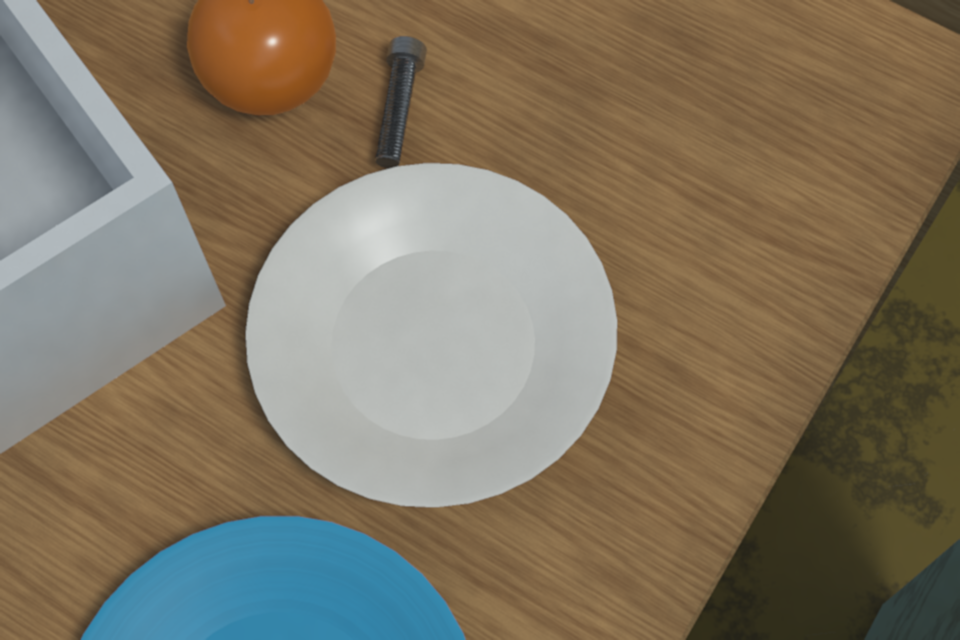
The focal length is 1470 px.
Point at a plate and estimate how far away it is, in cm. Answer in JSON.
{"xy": [431, 335], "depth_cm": 66.3}
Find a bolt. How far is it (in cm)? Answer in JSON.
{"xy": [398, 97], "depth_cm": 69.8}
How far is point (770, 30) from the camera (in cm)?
72.7
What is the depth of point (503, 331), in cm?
66.3
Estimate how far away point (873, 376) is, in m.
1.626
